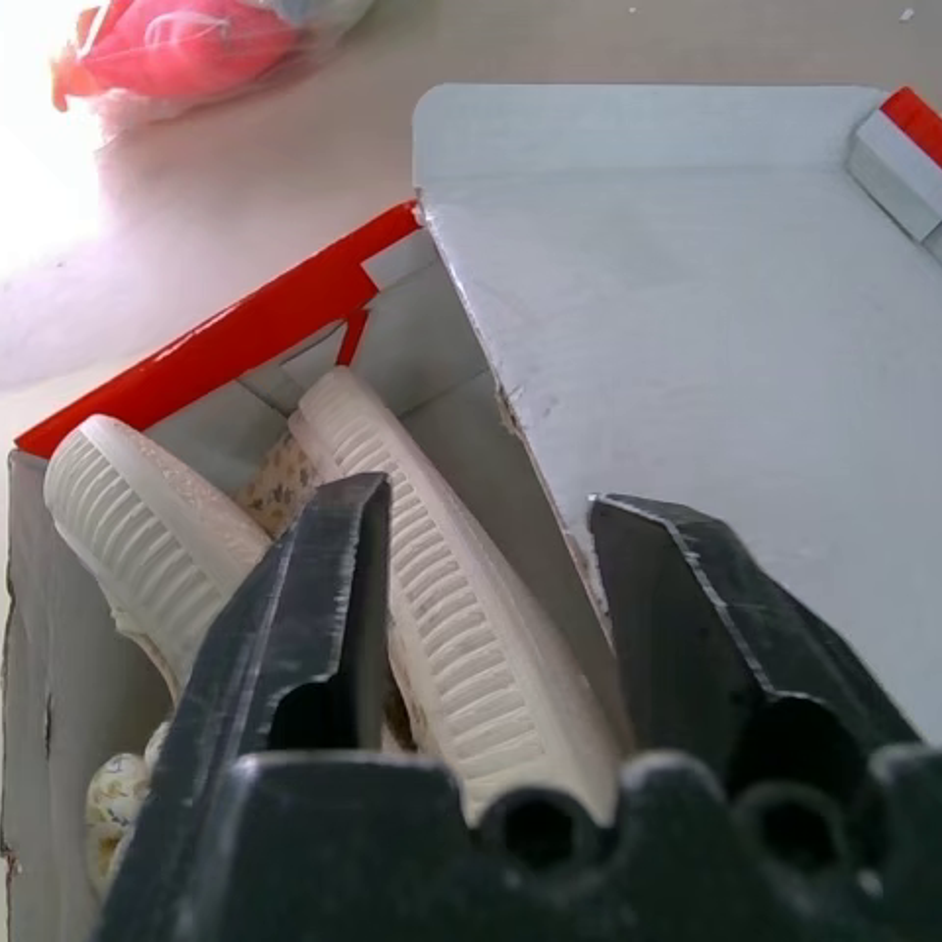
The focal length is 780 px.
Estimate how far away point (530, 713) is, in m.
0.141
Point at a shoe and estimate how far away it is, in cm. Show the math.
Position in the image: (165, 544)
Opposite edges: (103, 587), (207, 483)
Apparent span = sqrt((207 - 103)**2 + (587 - 483)**2) = 147 px
True span ~ 3.4 cm
Distance = focal length * true span / apparent span = 780 * 3.4 / 147 = 18.0 cm
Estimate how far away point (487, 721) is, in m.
0.144
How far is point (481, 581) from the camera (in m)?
0.156
